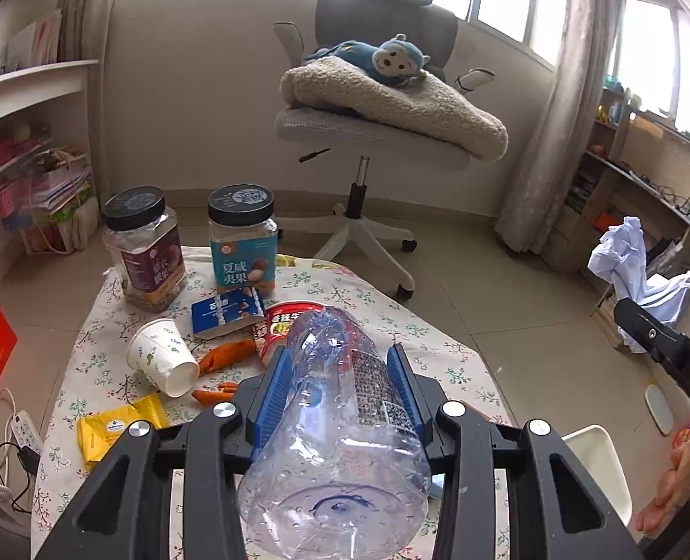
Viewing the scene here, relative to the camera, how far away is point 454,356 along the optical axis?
1.388 feet

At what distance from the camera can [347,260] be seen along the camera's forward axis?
3.394 feet

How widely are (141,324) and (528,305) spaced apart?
127.7cm

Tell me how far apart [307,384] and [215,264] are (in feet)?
1.102

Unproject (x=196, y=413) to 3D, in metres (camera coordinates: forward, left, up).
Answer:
(0.280, 0.169, -0.153)

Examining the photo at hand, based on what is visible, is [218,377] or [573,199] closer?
[218,377]

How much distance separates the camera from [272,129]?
42.13 inches

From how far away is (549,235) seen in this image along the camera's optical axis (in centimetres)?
137.4

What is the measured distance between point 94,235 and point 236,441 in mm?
1353

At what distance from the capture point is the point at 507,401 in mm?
673

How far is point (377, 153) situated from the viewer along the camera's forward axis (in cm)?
60.0

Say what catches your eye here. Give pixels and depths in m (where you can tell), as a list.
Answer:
- clear empty plastic bottle (341, 443)
- floral table (441, 348): 0.441 m
- office chair (368, 127): 0.571 m
- red noodle cup (279, 323): 0.361 m
- blue snack packet (226, 311): 0.377 m
- paper cup (162, 357): 0.273 m

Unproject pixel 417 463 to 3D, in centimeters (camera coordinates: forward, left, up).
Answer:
(6.3, -1.9, -4.7)

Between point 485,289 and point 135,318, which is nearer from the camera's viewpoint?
point 135,318

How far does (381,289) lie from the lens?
945mm

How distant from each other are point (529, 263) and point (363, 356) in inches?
63.09

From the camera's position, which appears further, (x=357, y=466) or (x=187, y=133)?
(x=187, y=133)

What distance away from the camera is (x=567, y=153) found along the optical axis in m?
0.995
